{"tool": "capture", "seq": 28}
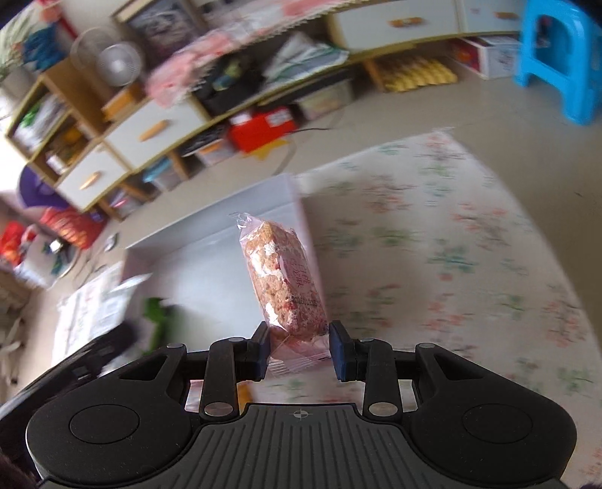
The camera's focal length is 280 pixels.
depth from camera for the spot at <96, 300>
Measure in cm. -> Around 37.6 cm.
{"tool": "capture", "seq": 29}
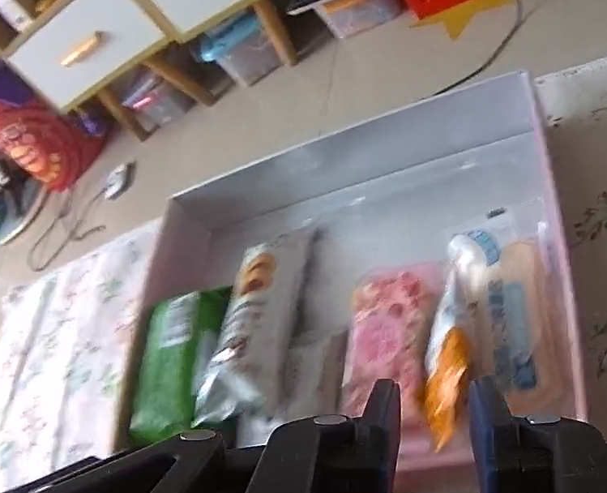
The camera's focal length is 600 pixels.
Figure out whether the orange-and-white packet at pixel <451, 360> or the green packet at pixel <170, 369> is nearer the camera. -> The closer one is the orange-and-white packet.
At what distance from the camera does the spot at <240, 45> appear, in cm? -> I'd say 115.9 cm.
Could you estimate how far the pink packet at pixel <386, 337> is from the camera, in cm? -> It's about 26.5 cm away.
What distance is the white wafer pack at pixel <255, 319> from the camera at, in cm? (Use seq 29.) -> It's roughly 30.3 cm from the lens.
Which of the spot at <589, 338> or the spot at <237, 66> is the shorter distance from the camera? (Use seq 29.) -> It looks like the spot at <589, 338> is nearer.
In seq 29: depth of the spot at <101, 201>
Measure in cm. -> It's 136.9 cm away.
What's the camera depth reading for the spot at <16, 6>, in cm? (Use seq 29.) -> Depth: 110.8 cm.
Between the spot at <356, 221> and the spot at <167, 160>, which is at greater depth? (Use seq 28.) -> That would be the spot at <167, 160>.
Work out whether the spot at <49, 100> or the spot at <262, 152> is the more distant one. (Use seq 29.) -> The spot at <49, 100> is the farther one.
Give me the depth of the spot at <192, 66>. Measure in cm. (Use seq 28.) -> 67.9 cm.
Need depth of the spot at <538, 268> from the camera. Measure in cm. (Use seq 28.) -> The spot at <538, 268> sits about 17.8 cm away.
